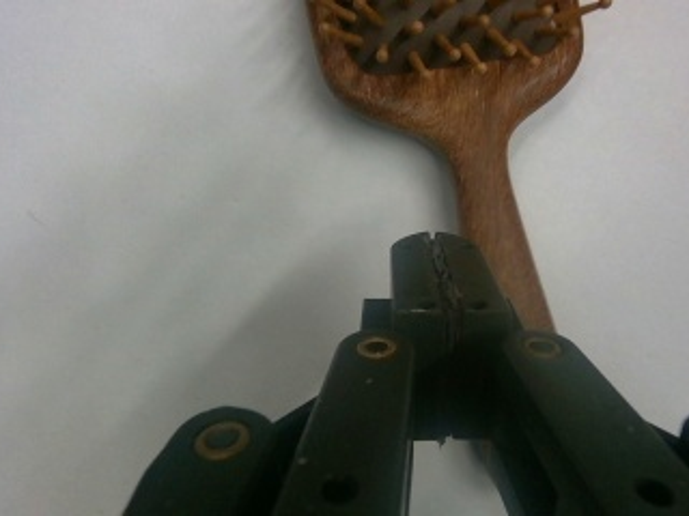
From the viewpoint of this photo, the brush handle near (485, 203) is 5.3 inches away.
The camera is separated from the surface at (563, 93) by 5.9 inches.
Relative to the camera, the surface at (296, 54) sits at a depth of 5.9 inches.
